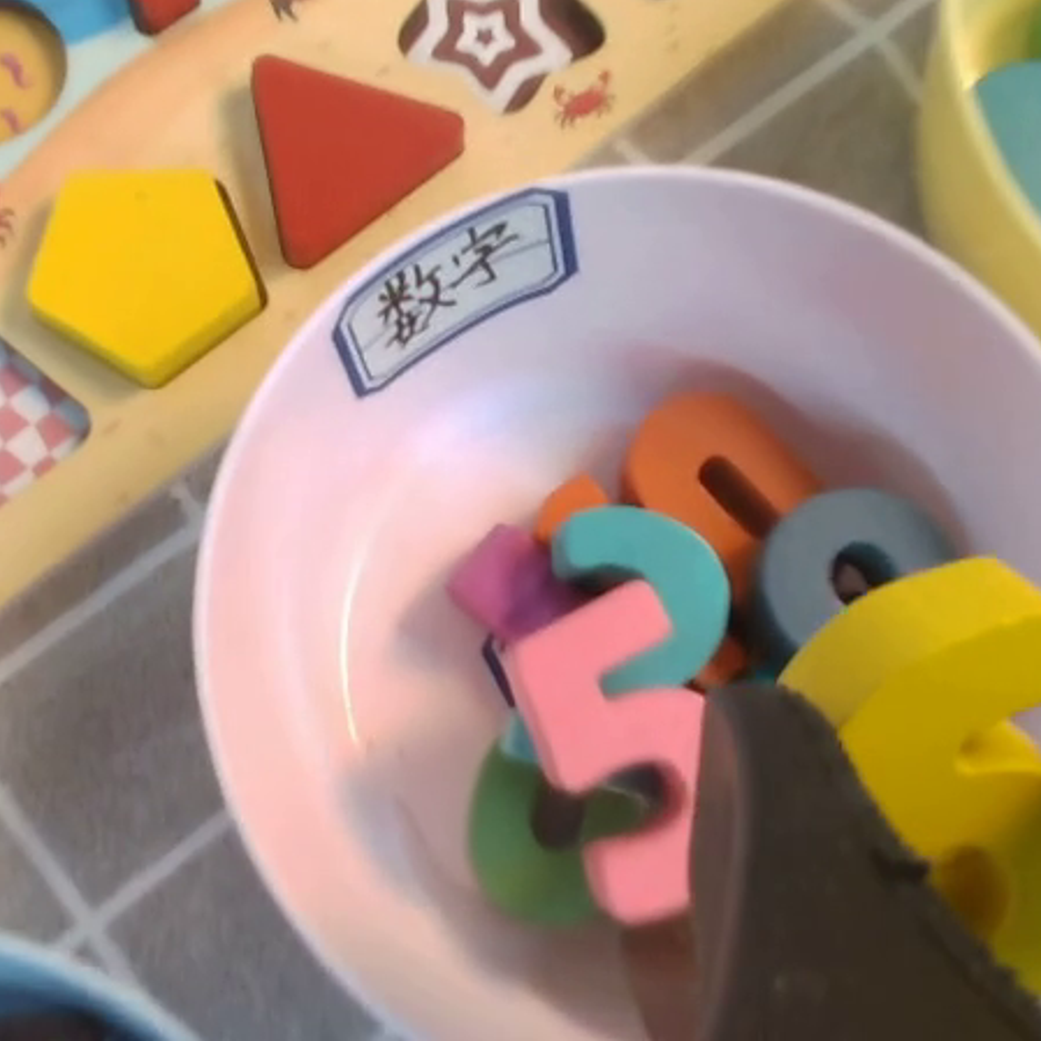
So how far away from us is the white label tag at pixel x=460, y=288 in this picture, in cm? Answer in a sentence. From the viewpoint of this photo, the white label tag at pixel x=460, y=288 is 20.3 centimetres away.
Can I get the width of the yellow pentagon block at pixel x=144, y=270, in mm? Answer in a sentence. The span of the yellow pentagon block at pixel x=144, y=270 from edge to edge is 35 millimetres.
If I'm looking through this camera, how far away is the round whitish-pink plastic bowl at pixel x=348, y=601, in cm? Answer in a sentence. Looking through the camera, the round whitish-pink plastic bowl at pixel x=348, y=601 is about 22.0 centimetres away.
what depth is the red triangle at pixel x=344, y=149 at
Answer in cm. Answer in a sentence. From the viewpoint of this photo, the red triangle at pixel x=344, y=149 is 23.7 centimetres away.
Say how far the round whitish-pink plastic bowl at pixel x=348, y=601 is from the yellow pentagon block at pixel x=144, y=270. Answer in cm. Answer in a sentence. The distance of the round whitish-pink plastic bowl at pixel x=348, y=601 from the yellow pentagon block at pixel x=144, y=270 is about 6.3 centimetres.
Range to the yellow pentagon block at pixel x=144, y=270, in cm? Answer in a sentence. The yellow pentagon block at pixel x=144, y=270 appears at a camera distance of 22.6 centimetres.
